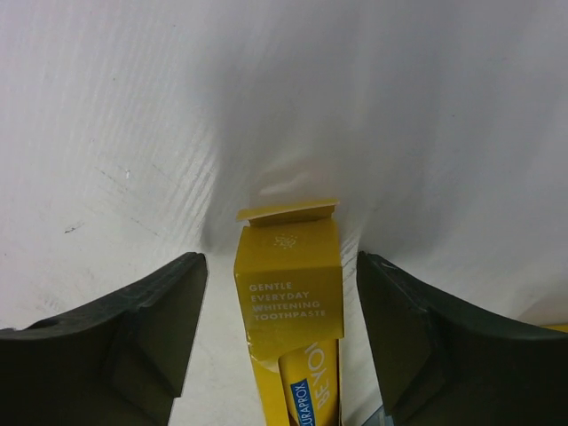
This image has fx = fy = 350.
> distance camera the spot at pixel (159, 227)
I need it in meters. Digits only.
0.155
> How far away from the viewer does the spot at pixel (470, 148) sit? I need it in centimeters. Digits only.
12.4
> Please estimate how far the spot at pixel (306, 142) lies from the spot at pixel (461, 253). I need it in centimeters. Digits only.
7.9
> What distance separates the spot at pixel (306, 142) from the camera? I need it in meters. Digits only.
0.130
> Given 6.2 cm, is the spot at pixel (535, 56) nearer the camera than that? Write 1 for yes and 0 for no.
0
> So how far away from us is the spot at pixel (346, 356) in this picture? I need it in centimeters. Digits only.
17.6
